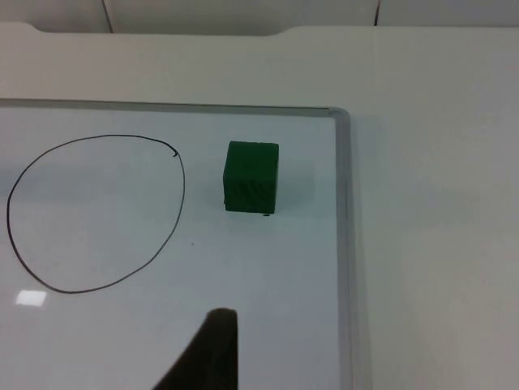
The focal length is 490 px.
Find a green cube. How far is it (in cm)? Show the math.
Location: (251, 164)
Edges: (248, 212), (252, 142)
Size in the image = sqrt((252 - 248)^2 + (212 - 142)^2) = 70 px
Actual size: about 6.8 cm
Depth = focal length * actual size / size in the image = 490 * 6.8 / 70 = 47.6 cm
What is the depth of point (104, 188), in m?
0.514
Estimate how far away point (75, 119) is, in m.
0.592
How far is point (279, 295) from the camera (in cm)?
42.5
